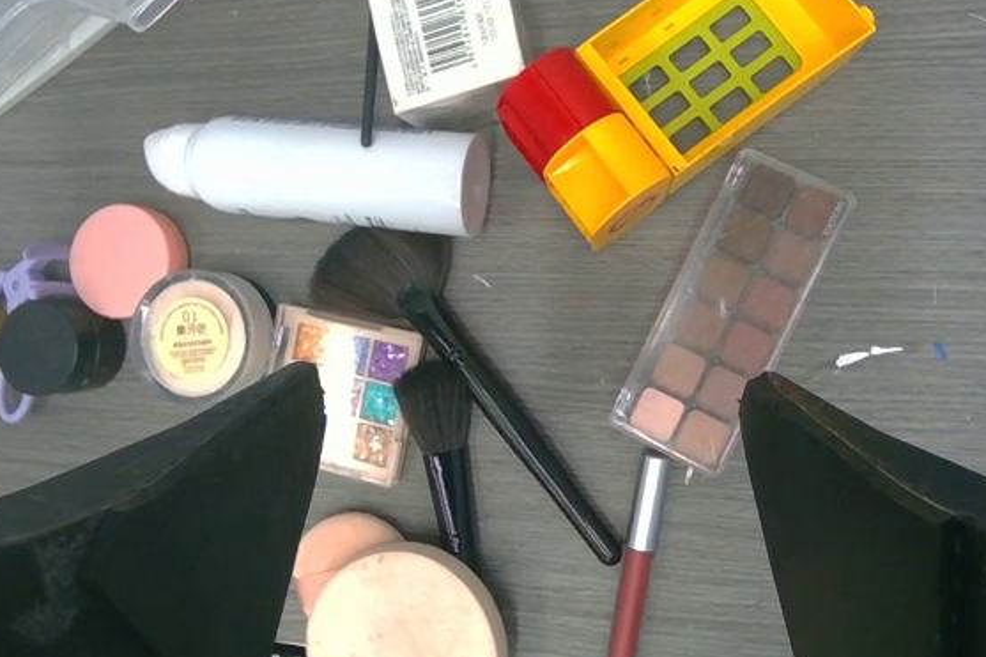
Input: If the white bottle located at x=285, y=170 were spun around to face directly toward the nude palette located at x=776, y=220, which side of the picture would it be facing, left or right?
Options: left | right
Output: right
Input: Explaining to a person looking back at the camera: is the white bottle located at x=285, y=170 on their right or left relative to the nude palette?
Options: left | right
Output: right
